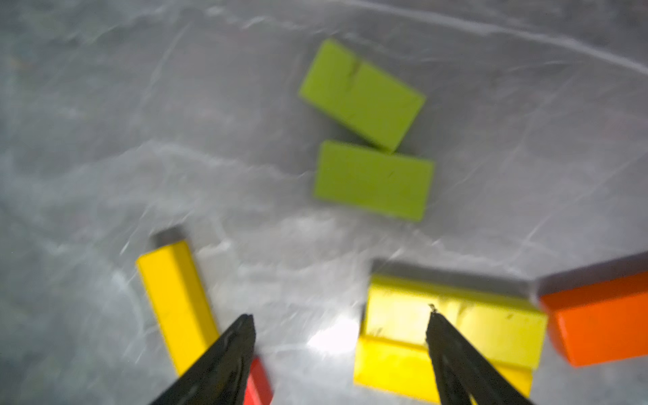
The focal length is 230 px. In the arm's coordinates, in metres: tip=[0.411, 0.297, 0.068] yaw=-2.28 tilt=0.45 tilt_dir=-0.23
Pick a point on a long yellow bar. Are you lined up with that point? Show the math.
Long yellow bar: pixel (392, 366)
Going straight down, the gripper lands at: (349, 279)
Offset right in the image ≈ 0.027 m
Offset up in the image ≈ -0.040 m
Image right, in the arm's axes = (cos(yaw), sin(yaw)) = (cos(-2.28), sin(-2.28)) = (-0.651, -0.759)
Image up, in the arm's axes = (-sin(yaw), cos(yaw)) = (0.759, -0.651)
Move = offset right * image right + offset up * image up = 0.027 * (-0.651, -0.759) + (-0.040) * (0.759, -0.651) = (-0.048, 0.006) m
Goal = tip + move = (0.411, 0.297) + (-0.048, 0.006) = (0.363, 0.303) m
Length of the move = sqrt((-0.048)^2 + 0.006^2) = 0.048 m
Lined up (within 0.02 m)? 0.048 >= 0.02, so no
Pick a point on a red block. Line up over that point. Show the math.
Red block: pixel (257, 390)
Going straight down, the gripper lands at: (349, 279)
Offset right in the image ≈ -0.058 m
Offset up in the image ≈ -0.071 m
Image right, in the arm's axes = (cos(yaw), sin(yaw)) = (cos(-2.28), sin(-2.28)) = (-0.651, -0.759)
Image up, in the arm's axes = (-sin(yaw), cos(yaw)) = (0.759, -0.651)
Move = offset right * image right + offset up * image up = -0.058 * (-0.651, -0.759) + (-0.071) * (0.759, -0.651) = (-0.016, 0.090) m
Goal = tip + move = (0.411, 0.297) + (-0.016, 0.090) = (0.395, 0.387) m
Length of the move = sqrt((-0.016)^2 + 0.090^2) = 0.091 m
Lined up before moving (within 0.02 m)? 0.091 >= 0.02, so no
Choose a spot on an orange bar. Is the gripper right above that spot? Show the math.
Orange bar: pixel (597, 314)
Going straight down, the gripper lands at: (349, 279)
Offset right in the image ≈ 0.122 m
Offset up in the image ≈ -0.001 m
Image right, in the arm's axes = (cos(yaw), sin(yaw)) = (cos(-2.28), sin(-2.28)) = (-0.651, -0.759)
Image up, in the arm's axes = (-sin(yaw), cos(yaw)) = (0.759, -0.651)
Move = offset right * image right + offset up * image up = 0.122 * (-0.651, -0.759) + (-0.001) * (0.759, -0.651) = (-0.080, -0.092) m
Goal = tip + move = (0.411, 0.297) + (-0.080, -0.092) = (0.331, 0.205) m
Length of the move = sqrt((-0.080)^2 + (-0.092)^2) = 0.122 m
Lined up (within 0.02 m)? 0.122 >= 0.02, so no
